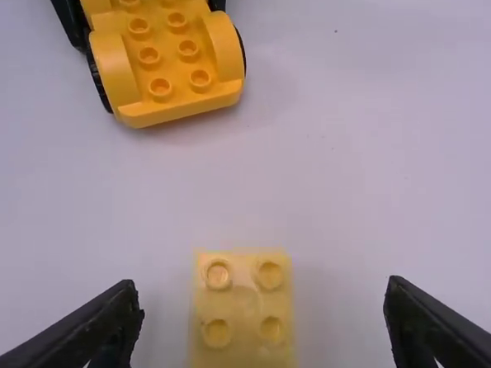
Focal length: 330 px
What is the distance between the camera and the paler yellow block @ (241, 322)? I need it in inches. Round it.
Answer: 4 inches or so.
